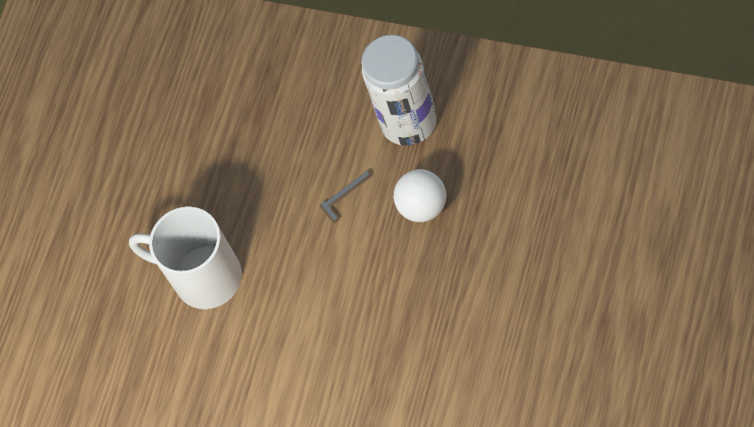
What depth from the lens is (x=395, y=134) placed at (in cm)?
206.7

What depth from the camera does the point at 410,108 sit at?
6.601ft

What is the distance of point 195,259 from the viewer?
81.64 inches

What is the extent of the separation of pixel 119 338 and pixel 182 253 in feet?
0.38

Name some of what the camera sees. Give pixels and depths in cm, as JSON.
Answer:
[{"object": "ball", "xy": [420, 196], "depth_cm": 200.7}, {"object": "mug", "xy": [188, 250], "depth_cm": 207.3}]

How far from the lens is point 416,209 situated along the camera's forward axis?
2.01 meters

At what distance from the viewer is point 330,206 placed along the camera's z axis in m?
2.07

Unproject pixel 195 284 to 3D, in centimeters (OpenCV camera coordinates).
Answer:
(-19.1, 7.4, 198.6)

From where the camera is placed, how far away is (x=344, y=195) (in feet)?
6.81

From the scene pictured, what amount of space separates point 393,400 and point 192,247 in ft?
0.94

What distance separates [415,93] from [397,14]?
3.395ft

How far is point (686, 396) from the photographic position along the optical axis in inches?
76.02

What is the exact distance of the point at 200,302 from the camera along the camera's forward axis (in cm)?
203.5

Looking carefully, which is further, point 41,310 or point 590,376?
point 41,310

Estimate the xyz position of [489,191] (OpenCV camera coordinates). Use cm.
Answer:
(12.2, -2.4, 205.6)

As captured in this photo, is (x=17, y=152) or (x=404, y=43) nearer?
(x=404, y=43)

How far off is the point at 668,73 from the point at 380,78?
339mm

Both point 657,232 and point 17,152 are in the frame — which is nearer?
point 657,232
